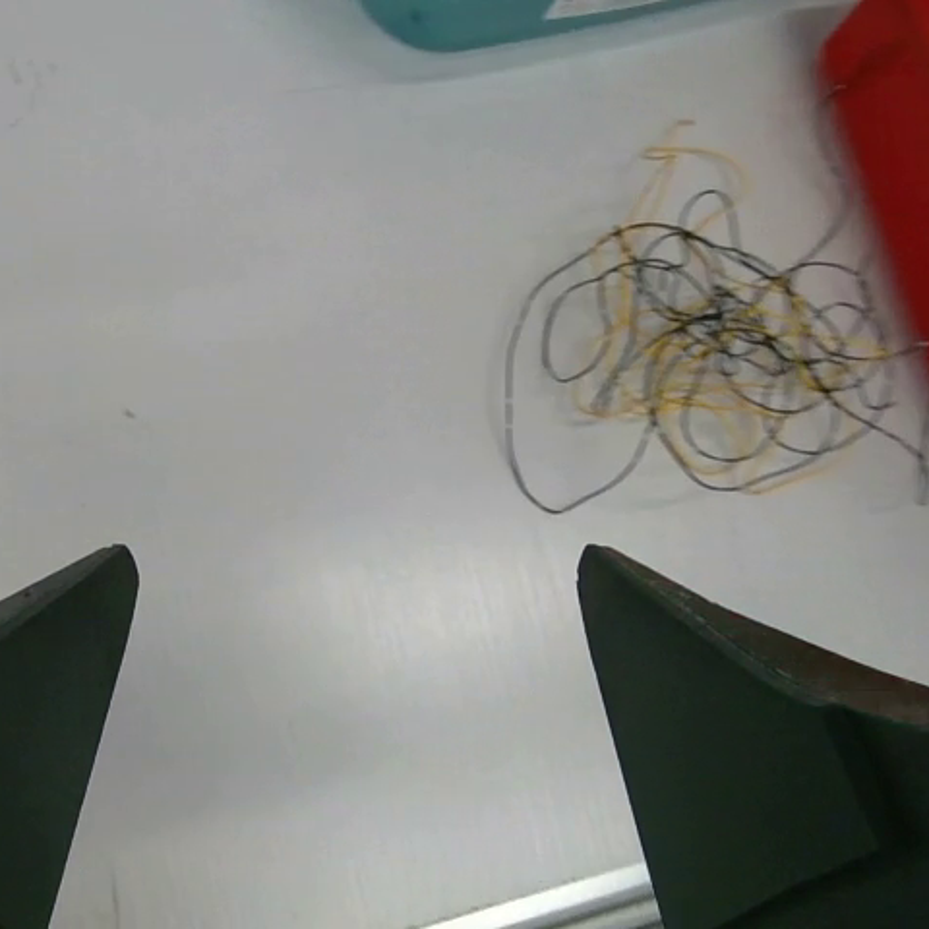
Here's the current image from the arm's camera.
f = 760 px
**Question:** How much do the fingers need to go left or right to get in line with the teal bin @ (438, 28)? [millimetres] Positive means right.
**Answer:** 44

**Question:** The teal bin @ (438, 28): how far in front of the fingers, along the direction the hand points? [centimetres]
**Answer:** 38.1

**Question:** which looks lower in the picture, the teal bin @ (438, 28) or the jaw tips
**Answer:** the jaw tips

